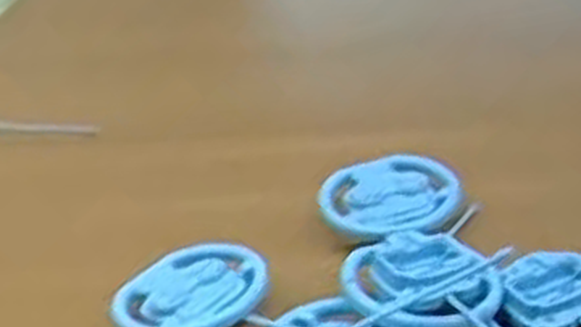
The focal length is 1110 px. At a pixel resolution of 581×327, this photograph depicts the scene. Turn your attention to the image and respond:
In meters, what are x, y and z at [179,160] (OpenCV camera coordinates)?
(-0.093, -0.003, 0.960)

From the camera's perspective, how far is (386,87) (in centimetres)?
111.8

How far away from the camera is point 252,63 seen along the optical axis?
1.204m

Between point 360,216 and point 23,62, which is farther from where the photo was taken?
point 23,62

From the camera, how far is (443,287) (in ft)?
2.334

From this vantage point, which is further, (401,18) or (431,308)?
(401,18)

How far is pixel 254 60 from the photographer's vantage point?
3.941ft

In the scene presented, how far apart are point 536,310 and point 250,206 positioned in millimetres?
298

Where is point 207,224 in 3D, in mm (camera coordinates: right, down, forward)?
(-67, 50, 917)

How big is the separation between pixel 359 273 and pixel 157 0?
570 mm

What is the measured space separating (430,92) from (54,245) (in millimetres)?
406

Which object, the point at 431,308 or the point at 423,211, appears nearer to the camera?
the point at 431,308

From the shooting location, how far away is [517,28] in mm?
1285

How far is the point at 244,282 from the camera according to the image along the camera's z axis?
0.773 meters

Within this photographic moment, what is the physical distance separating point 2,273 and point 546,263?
40.0 centimetres

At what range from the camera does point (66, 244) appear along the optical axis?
0.867m

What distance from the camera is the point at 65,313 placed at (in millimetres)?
813

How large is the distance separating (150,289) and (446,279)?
0.685 ft

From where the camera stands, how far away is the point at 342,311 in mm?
729

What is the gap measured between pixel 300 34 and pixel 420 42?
0.159m

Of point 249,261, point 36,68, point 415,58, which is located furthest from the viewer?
point 36,68

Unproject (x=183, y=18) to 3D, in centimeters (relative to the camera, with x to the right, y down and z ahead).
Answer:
(-11.4, -15.5, 121.1)

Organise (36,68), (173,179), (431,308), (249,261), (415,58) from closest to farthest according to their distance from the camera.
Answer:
(431,308)
(249,261)
(173,179)
(415,58)
(36,68)
